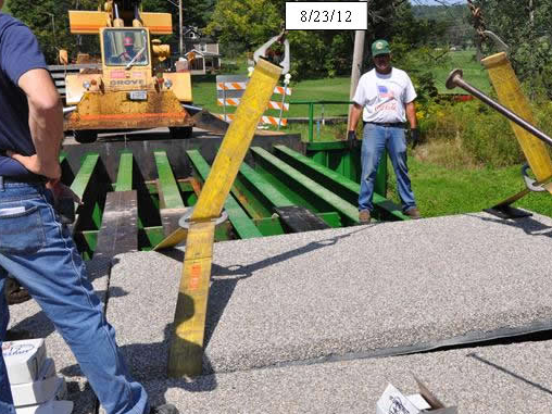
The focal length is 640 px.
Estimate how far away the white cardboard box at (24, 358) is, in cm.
277.1
